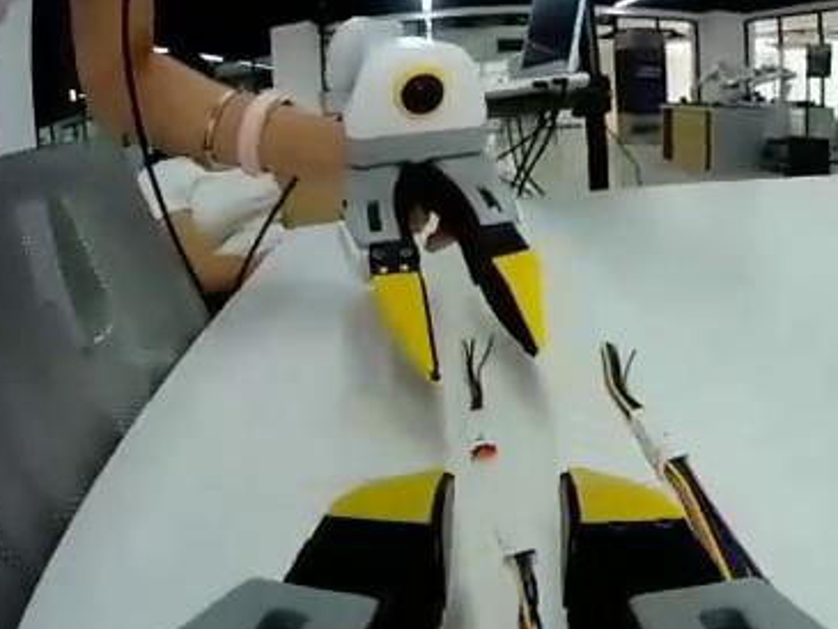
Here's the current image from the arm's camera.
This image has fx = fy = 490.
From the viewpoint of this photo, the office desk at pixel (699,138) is 4514 millimetres away.
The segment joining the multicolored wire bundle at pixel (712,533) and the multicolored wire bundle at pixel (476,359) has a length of 157 millimetres.
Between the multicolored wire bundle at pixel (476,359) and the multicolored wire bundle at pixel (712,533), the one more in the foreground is the multicolored wire bundle at pixel (712,533).
